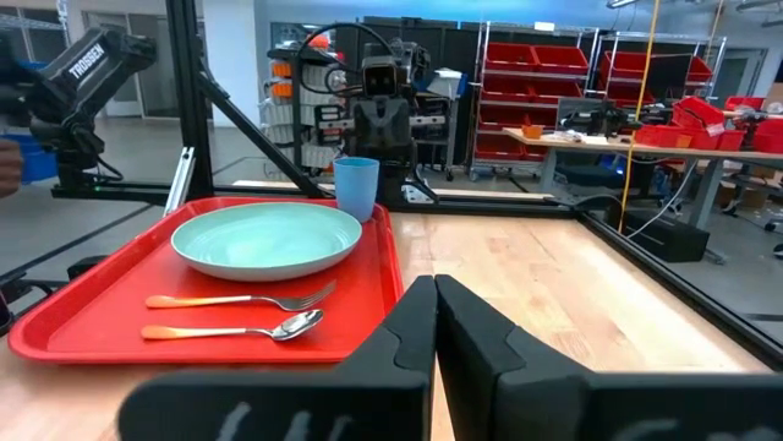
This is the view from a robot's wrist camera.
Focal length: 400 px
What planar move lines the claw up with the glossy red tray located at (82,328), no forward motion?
left by 30.2 cm and down by 16.7 cm
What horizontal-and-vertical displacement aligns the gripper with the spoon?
left by 9.9 cm and down by 16.5 cm
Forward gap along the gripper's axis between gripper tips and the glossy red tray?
21.4 cm
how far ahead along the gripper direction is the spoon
22.1 cm
